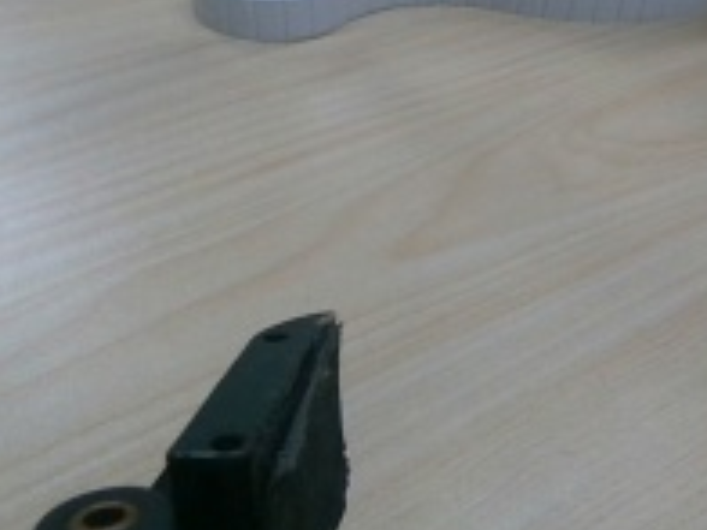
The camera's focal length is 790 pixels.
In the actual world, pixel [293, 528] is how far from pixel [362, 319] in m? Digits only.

0.111

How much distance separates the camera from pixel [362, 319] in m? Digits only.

0.187

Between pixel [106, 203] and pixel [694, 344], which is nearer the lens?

pixel [694, 344]

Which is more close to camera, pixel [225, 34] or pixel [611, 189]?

pixel [611, 189]

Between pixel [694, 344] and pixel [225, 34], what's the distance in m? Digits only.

0.197

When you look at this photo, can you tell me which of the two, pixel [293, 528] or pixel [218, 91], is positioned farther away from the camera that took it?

pixel [218, 91]

